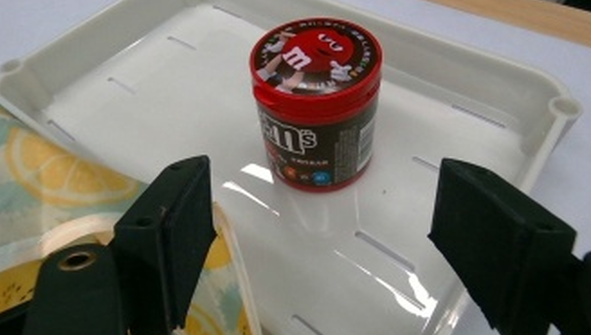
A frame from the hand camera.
more distant of the spot at (390, 161) / the tub seen at (318, 101):
the spot at (390, 161)
depth to the tray floor seen at (332, 253):
20.8 cm
camera range to the spot at (287, 186):
23.5 cm
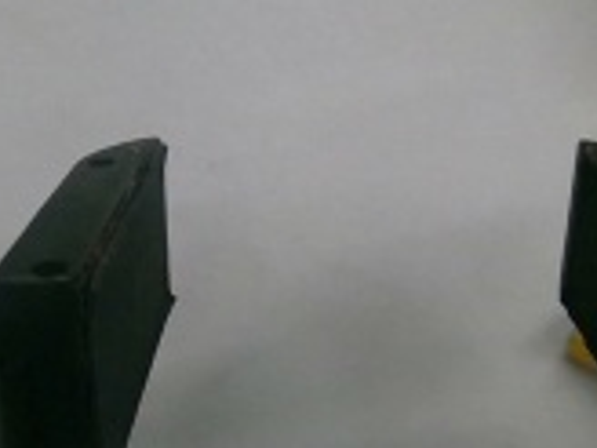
more distant of the spot at (344, 391) / the spot at (329, 132):
the spot at (329, 132)
depth to the spot at (205, 245):
13.3 cm
camera range to the spot at (63, 267):
7.1 cm
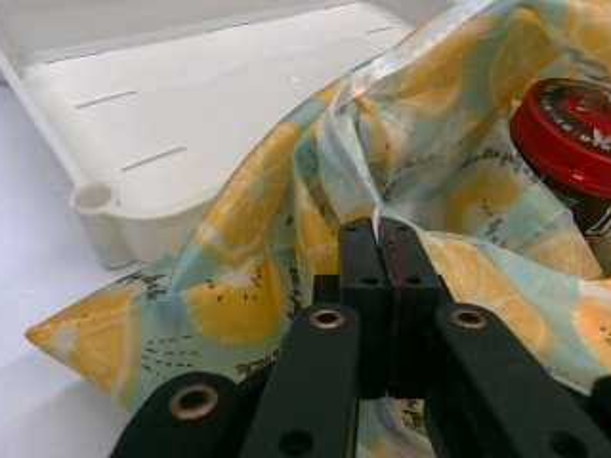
more distant of the spot at (264, 157) / the jar seen at (598, 134):
the jar seen at (598, 134)
depth to the spot at (491, 115):
17.2 cm
camera range to the spot at (107, 369):
10.6 cm
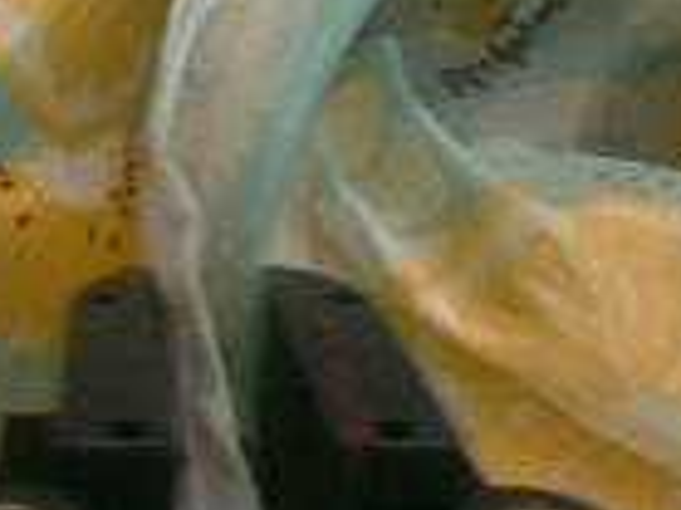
more distant of the spot at (110, 473) / the spot at (580, 286):
the spot at (580, 286)
depth to the pale seam strip seen at (203, 203):
9.8 cm
camera range to the spot at (580, 365):
11.2 cm
